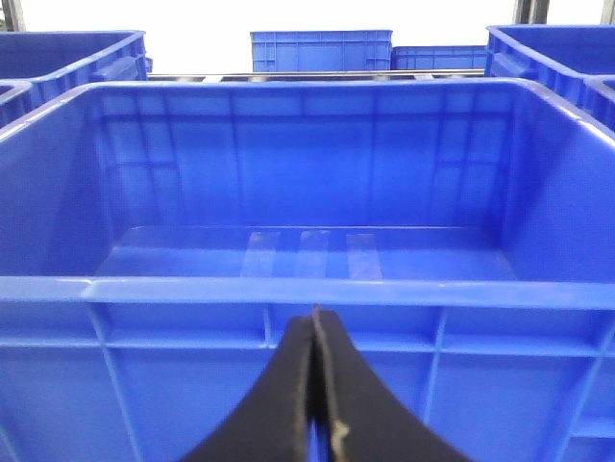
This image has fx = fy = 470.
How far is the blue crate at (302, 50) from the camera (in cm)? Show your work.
Real size ≈ 42.1 cm
Opposite edges: (253, 51), (390, 50)
Size in the image = √((390 − 253)² + (51 − 50)²) = 137 px
Distance from the camera = focal length × real size ÷ size in the image = 470 × 42.1 ÷ 137 = 144.4 cm
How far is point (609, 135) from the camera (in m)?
0.315
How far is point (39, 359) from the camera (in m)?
0.208
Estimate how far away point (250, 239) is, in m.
0.507
